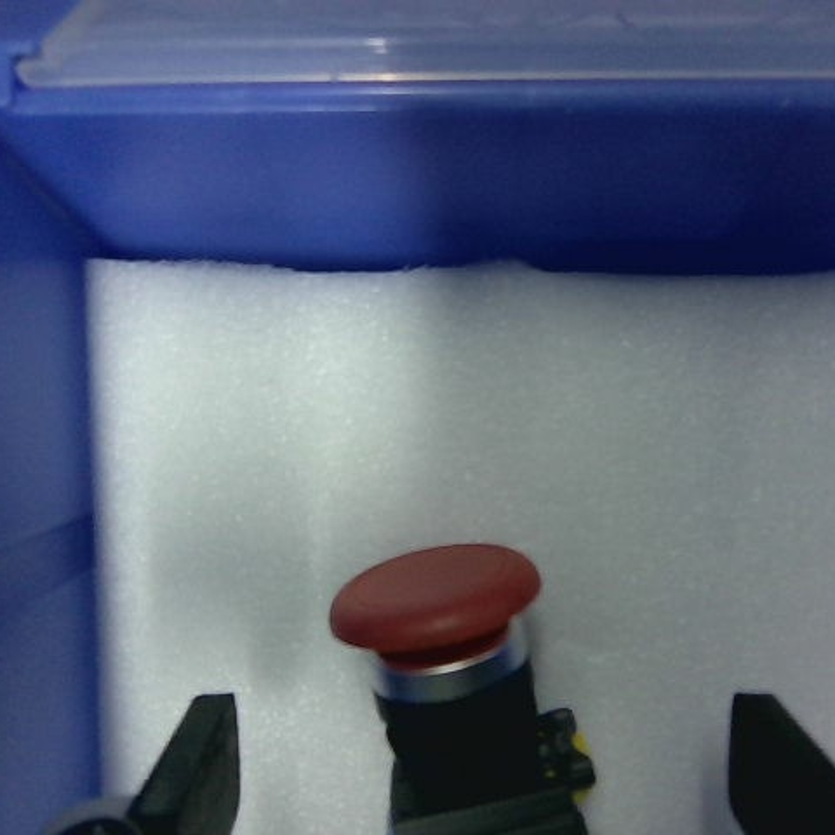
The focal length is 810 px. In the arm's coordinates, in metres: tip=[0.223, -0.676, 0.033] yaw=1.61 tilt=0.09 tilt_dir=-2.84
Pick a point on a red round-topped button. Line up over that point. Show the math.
Red round-topped button: at (442, 604)
Going straight down, the gripper lands at: (491, 710)
Offset right in the picture ≈ -0.009 m
Offset up in the picture ≈ 0.024 m
Picture right, in the arm's axes = (cos(yaw), sin(yaw)) = (cos(1.61), sin(1.61)) = (-0.039, 0.999)
Picture up, in the arm's axes = (-sin(yaw), cos(yaw)) = (-0.999, -0.039)
Move = offset right · picture right + offset up · picture up = -0.009 · (-0.039, 0.999) + 0.024 · (-0.999, -0.039) = (-0.024, -0.010) m
Target = tip + move = (0.223, -0.676) + (-0.024, -0.010) = (0.199, -0.686) m
Length of the move = √((-0.024)² + (-0.010)²) = 0.026 m
Lined up already (within 0.02 m)? 0.026 ≥ 0.02, so no
